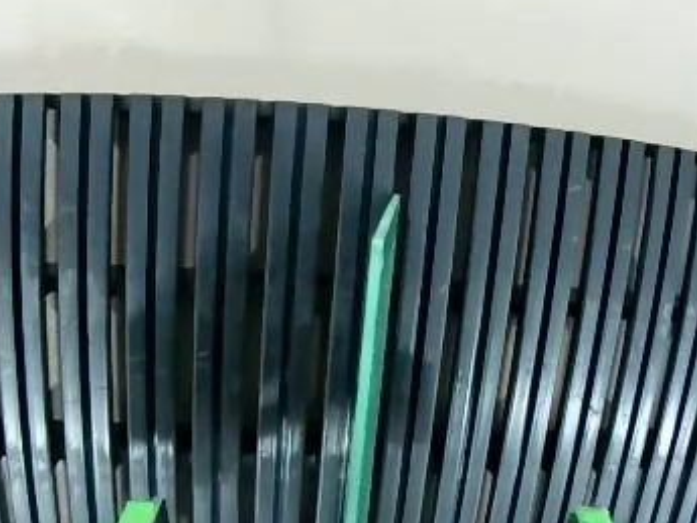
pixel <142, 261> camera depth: 0.159 m
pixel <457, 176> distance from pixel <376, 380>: 0.052 m
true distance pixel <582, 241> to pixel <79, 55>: 0.135 m
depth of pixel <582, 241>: 0.176 m
